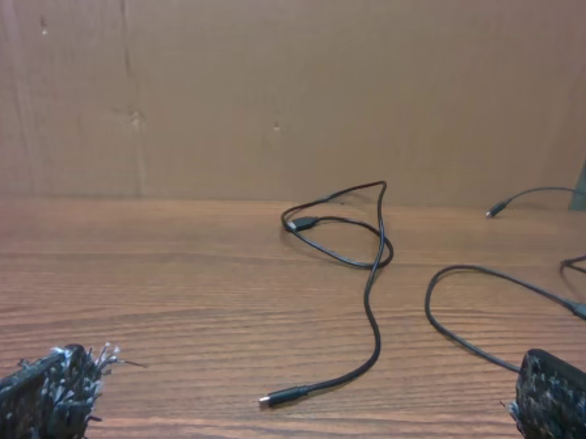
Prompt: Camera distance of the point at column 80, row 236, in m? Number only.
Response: 0.521

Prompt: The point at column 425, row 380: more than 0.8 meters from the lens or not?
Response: No

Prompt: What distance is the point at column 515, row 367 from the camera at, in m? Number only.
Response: 0.349

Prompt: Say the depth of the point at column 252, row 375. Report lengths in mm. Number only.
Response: 335

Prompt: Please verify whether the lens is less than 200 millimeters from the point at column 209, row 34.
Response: No

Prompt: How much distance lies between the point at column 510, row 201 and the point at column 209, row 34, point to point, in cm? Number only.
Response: 49.8

